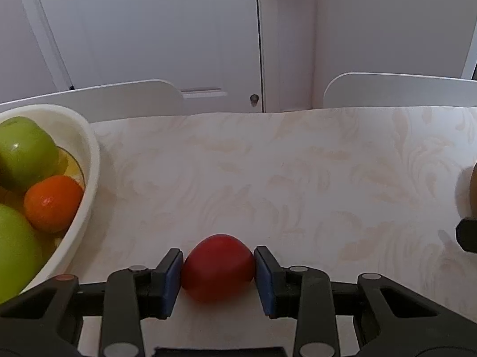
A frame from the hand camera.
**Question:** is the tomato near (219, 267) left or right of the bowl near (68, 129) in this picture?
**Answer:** Right

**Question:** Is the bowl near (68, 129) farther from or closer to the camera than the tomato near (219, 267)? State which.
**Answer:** Farther

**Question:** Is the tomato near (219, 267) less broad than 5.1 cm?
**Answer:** Yes

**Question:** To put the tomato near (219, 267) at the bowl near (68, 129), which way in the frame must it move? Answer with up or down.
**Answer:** Up

